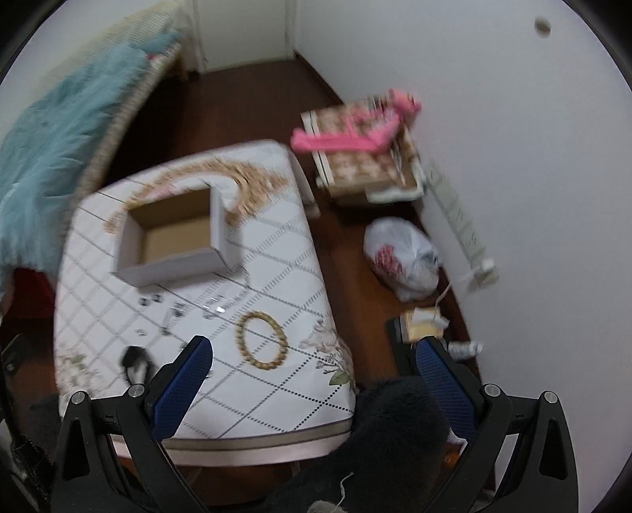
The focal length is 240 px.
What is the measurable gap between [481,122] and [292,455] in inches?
31.90

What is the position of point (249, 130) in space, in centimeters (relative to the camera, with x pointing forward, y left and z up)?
(116.7, 36.1, 77.0)

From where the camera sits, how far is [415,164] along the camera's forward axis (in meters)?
0.750

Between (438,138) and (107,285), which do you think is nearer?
(107,285)

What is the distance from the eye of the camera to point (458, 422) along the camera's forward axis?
0.064m

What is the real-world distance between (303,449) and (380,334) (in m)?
0.563

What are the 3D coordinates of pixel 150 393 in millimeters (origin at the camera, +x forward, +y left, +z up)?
(62, 57, -43)

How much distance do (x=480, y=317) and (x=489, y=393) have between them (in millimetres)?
752

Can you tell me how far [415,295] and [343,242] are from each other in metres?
0.328

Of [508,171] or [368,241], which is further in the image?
[368,241]

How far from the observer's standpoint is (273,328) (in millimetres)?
328

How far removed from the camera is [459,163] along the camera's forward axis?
0.580 m

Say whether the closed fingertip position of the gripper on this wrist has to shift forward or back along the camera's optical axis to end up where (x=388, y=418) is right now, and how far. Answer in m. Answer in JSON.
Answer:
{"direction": "forward", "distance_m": 0.123}

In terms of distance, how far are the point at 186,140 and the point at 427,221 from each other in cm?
132.2

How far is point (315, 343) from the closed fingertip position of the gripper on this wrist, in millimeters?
204

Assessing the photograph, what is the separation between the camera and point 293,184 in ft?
1.419

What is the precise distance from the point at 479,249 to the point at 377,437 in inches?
23.89

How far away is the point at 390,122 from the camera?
0.689 m

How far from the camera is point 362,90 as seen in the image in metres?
0.960

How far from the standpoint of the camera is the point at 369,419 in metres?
0.264

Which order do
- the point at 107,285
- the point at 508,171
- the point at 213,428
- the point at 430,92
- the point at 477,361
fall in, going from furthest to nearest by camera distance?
the point at 477,361
the point at 430,92
the point at 508,171
the point at 107,285
the point at 213,428

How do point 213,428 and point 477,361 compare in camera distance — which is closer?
point 213,428

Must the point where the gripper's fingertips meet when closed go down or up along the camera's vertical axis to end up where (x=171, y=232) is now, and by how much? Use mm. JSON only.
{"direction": "up", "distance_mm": 100}

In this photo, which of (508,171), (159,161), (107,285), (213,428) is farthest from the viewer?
(159,161)

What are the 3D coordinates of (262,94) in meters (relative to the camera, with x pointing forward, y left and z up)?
(1.350, 0.359, 1.204)

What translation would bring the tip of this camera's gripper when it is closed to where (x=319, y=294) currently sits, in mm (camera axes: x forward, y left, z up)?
(223, -7, -2)

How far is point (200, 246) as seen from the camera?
0.368 m
